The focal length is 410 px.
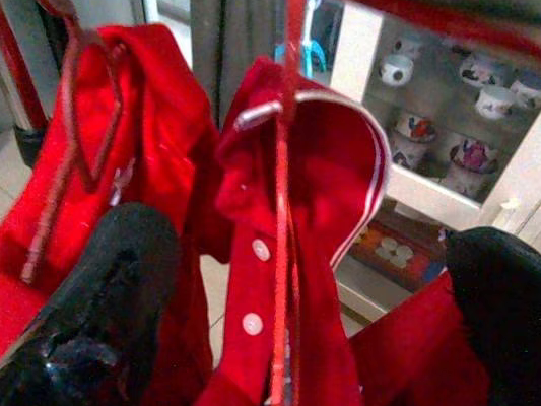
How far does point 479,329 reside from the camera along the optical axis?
0.09 meters

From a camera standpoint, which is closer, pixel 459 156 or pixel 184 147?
pixel 184 147

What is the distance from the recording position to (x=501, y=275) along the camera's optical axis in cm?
8.2

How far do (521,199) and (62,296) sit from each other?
0.60 m

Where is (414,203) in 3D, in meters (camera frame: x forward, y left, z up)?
(0.730, -0.258, -0.001)

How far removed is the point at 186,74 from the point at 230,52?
799 millimetres

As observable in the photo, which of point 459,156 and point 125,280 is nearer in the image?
point 125,280

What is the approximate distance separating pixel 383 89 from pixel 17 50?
22.11 inches

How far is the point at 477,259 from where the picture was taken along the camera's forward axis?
9.0 cm

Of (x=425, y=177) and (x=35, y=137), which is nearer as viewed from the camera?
(x=35, y=137)

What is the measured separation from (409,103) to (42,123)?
1.877 ft

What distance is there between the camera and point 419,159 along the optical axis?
2.381 ft

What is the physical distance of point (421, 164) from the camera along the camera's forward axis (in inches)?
28.74

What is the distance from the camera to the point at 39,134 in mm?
296

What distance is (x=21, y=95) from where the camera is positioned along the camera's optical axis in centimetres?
27.5

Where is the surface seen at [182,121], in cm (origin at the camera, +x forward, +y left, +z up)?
(26.5, 5.6, 5.2)

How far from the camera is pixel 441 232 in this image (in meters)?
0.76
